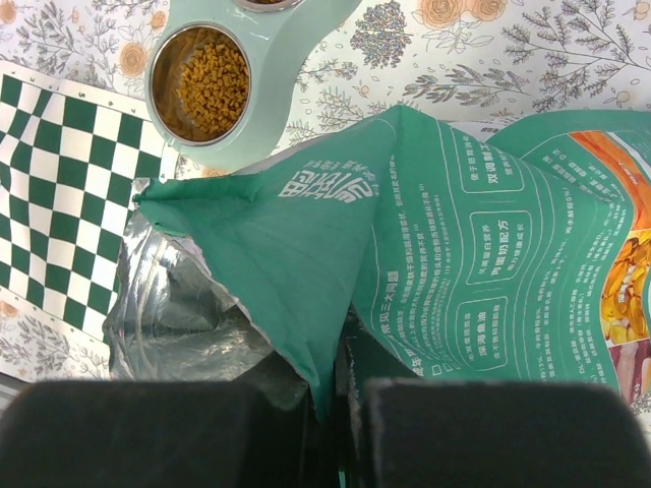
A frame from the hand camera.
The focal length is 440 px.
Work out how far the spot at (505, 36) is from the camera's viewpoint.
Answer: About 38.6 centimetres
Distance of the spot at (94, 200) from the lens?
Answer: About 56.8 centimetres
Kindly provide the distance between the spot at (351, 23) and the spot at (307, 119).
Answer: About 10.1 centimetres
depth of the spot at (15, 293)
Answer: About 64.0 centimetres
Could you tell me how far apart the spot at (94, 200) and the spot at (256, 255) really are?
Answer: About 53.6 centimetres
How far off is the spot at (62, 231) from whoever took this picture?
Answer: About 58.8 centimetres
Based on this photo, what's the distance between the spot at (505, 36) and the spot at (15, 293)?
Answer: About 70.7 centimetres
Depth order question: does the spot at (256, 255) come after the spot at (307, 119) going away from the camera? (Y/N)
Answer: N
